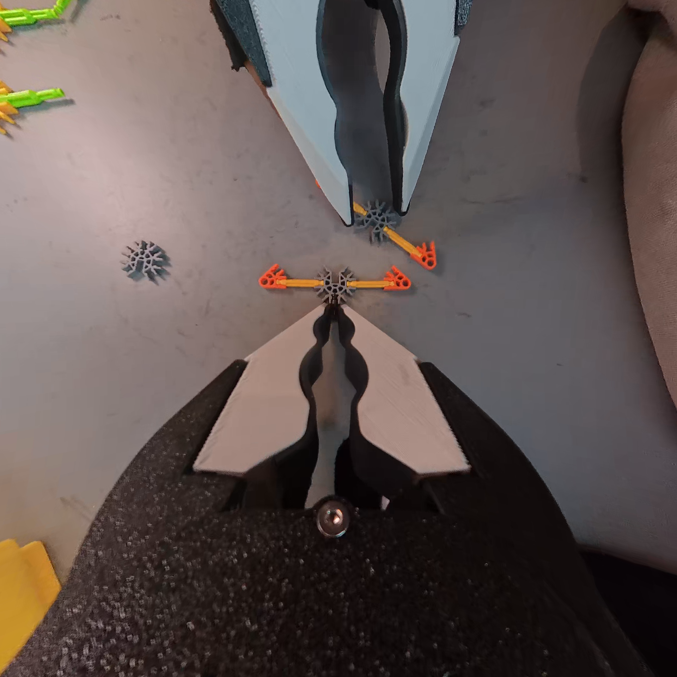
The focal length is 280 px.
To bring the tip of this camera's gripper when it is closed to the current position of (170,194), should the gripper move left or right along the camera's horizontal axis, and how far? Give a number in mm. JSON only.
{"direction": "left", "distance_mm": 95}

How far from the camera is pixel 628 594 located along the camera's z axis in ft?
0.427

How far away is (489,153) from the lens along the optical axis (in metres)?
0.164

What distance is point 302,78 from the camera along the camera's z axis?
105 mm

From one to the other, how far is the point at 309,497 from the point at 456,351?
10.9 cm

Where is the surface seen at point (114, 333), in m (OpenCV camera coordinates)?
(-0.121, -0.003, 0.153)

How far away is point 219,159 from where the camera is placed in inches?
6.40

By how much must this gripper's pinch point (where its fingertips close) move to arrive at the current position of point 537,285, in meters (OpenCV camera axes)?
(0.110, -0.015, 0.005)

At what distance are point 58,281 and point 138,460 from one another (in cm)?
15.1

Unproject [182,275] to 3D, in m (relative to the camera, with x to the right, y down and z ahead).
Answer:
(-0.086, -0.035, 0.157)

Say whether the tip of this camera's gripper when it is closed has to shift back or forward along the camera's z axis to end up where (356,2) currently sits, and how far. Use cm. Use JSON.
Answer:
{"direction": "forward", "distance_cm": 1.9}

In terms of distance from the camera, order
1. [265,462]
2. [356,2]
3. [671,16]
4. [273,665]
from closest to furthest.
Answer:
[273,665] → [265,462] → [671,16] → [356,2]

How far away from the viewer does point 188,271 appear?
6.18 inches

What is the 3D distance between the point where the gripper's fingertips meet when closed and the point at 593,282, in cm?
14.3

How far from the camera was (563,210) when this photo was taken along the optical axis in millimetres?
161

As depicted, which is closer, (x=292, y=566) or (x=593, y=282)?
(x=292, y=566)

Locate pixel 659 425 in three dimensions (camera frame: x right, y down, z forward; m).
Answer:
(0.170, 0.046, 0.150)

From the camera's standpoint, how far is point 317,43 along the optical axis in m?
0.100

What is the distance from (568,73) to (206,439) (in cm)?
26.7

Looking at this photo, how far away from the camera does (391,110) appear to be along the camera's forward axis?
120mm

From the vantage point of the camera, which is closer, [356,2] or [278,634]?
[278,634]

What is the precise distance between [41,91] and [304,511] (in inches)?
10.45

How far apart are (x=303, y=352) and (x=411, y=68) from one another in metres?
0.114

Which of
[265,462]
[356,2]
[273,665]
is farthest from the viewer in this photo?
[356,2]

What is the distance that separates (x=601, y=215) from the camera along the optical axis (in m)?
0.161

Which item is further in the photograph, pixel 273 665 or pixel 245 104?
pixel 245 104

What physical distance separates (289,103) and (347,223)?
0.055m
